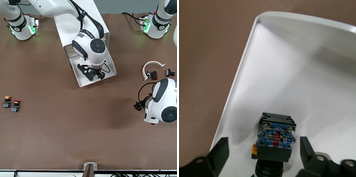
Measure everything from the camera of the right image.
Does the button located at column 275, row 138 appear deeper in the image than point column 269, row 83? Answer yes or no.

No.

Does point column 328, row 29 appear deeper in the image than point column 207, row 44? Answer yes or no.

No.

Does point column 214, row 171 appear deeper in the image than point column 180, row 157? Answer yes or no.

No.

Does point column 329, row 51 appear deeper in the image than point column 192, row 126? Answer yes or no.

No.

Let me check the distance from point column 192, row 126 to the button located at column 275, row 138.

16.8 cm.

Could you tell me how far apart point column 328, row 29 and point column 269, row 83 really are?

7.8 cm.

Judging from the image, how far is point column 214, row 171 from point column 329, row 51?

15.9 cm.

